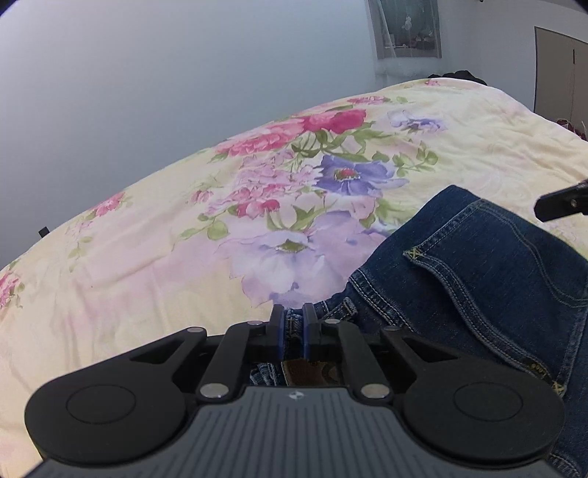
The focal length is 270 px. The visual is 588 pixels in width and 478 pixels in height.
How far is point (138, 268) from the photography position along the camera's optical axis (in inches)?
10.91

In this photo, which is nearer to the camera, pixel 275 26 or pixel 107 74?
pixel 107 74

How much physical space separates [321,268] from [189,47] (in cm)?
155.2

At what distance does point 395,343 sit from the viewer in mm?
84

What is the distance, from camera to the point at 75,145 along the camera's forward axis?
3.708 ft

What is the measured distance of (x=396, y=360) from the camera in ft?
0.256

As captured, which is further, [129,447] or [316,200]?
[316,200]

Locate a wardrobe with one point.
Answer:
[562, 74]

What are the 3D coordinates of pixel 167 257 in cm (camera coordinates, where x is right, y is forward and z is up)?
(-14.2, 28.1, -1.4)

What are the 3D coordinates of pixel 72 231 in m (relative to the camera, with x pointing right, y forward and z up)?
(-0.427, 0.397, 0.026)

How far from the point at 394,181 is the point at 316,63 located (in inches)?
62.99

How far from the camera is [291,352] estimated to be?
138 millimetres

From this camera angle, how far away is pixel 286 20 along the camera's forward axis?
1246 mm

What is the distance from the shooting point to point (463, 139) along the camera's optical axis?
0.354 metres

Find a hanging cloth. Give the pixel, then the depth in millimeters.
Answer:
[408, 29], 1542 millimeters

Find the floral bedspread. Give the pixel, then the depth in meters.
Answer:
(183, 257), 0.276 meters

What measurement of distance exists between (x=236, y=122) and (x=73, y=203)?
1169mm

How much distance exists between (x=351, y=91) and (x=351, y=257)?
6.075 ft

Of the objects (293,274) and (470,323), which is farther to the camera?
(293,274)

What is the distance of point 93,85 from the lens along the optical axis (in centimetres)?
100.3
